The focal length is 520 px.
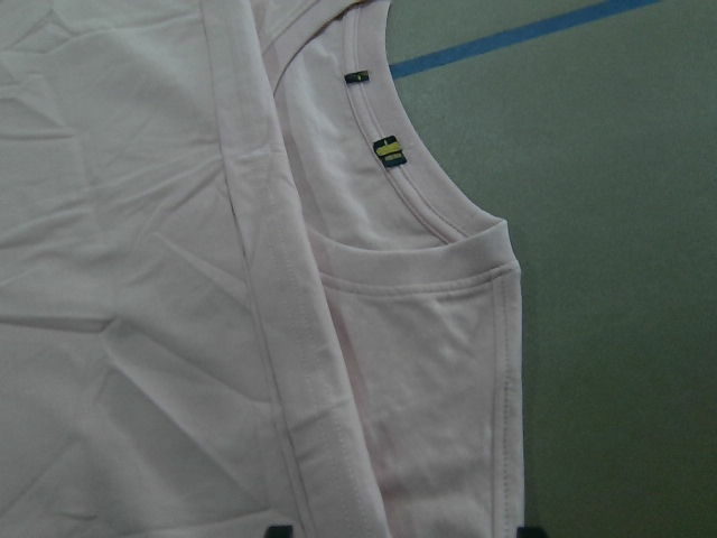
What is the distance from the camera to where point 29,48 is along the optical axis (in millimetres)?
306

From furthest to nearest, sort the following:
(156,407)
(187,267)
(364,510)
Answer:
(187,267) → (156,407) → (364,510)

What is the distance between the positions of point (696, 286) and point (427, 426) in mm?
123

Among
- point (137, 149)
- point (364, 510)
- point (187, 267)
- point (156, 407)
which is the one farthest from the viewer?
point (137, 149)

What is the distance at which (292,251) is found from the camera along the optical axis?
23.0 cm

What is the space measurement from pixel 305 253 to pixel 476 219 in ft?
0.254

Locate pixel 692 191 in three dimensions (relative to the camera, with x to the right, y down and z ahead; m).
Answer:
(0.145, -0.033, 0.225)

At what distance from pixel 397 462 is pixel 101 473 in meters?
0.117

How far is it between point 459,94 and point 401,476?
0.181 m

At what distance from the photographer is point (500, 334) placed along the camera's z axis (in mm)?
208

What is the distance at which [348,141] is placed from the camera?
255 millimetres

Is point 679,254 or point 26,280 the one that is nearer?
point 679,254

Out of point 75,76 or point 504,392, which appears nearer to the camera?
point 504,392

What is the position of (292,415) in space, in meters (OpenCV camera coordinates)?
(-0.026, 0.059, 0.205)

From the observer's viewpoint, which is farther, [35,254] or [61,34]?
[61,34]

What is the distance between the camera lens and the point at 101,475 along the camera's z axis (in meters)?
0.205

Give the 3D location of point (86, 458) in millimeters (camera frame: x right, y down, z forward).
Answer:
(-110, 77, 208)

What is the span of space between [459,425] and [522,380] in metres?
0.031

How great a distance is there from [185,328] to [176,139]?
4.05 inches

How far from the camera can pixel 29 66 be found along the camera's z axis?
0.985 ft

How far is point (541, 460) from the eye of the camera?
7.50 inches

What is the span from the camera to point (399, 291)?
0.720ft

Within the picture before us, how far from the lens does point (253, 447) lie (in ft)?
0.664
